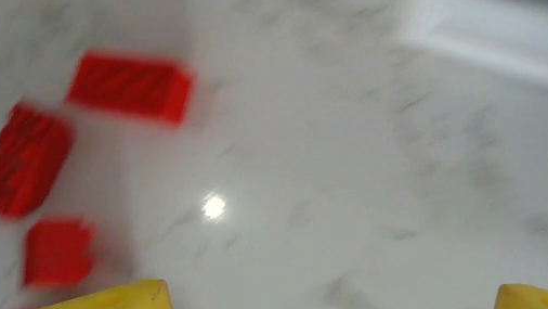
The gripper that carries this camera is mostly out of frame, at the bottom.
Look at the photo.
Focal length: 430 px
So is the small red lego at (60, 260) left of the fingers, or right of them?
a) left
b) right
a) left
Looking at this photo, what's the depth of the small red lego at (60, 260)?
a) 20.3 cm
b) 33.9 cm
a) 20.3 cm
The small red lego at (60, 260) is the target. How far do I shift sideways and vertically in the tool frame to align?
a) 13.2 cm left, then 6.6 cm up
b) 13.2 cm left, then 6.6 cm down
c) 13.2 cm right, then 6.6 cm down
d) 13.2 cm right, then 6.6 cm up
b) 13.2 cm left, then 6.6 cm down
